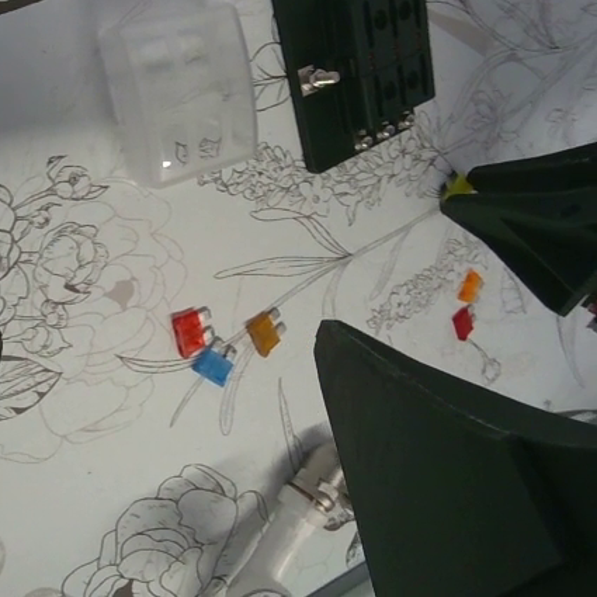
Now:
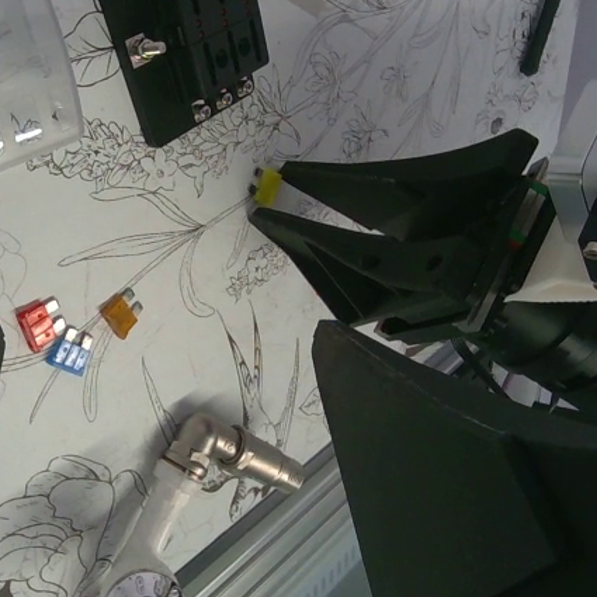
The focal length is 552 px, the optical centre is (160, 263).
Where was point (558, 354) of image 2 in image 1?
out of view
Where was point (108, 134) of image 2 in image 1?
[273, 157]
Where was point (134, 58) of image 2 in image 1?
[304, 86]
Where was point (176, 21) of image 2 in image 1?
[349, 53]
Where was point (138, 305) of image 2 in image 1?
[282, 326]
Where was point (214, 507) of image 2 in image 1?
[331, 548]
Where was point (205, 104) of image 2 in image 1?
[367, 135]
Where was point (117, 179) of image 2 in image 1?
[276, 200]
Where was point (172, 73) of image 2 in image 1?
[338, 103]
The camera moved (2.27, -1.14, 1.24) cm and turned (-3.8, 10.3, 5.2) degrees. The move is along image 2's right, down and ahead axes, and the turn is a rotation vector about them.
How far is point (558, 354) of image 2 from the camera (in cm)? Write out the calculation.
Same point in image 1: out of view, so can't triangulate
Depth by eye ≈ 23.0 cm
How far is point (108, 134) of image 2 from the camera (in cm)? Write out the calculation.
Same point in image 1: (273, 157)
Lens distortion: small
Corrected for the turn = (273, 157) rotated by (3.8, -10.3, -5.2) degrees = (162, 115)
Parallax in x = 162 - 108 = 54 px
Pixels from centre = 162 - 160 = 2 px
Depth = (focal length * move right - pixels from centre * move ahead) / parallax = (552 * 2.27 - 2 * 1.24) / 54 = (1253.04 - 2.48) / 54 = 1250.56 / 54 = 23.2 cm
